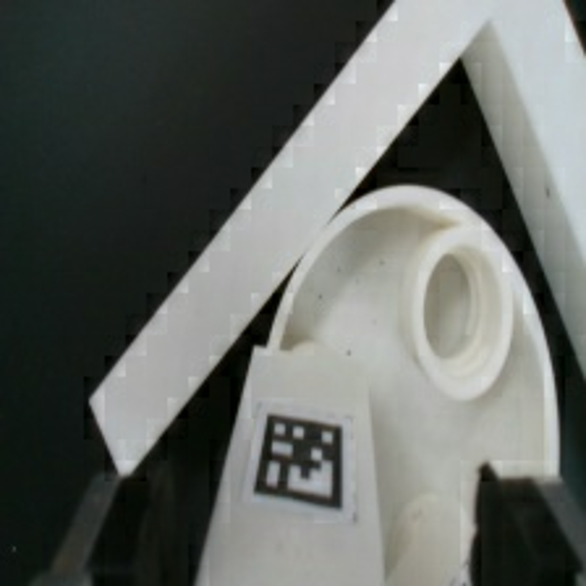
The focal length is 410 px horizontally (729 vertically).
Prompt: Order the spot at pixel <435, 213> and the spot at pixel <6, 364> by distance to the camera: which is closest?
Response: The spot at pixel <435, 213>.

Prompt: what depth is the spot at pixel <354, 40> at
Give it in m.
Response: 0.163 m.

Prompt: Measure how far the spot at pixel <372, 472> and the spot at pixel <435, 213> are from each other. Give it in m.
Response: 0.062 m.

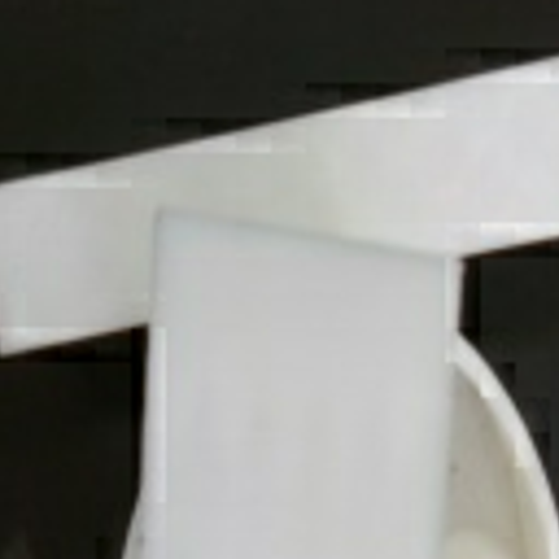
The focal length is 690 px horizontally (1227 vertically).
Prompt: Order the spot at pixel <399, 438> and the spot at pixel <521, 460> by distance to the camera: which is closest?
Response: The spot at pixel <399, 438>.

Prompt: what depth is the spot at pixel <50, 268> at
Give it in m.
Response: 0.145 m.

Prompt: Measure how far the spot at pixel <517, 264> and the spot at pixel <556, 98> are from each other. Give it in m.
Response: 0.037 m.

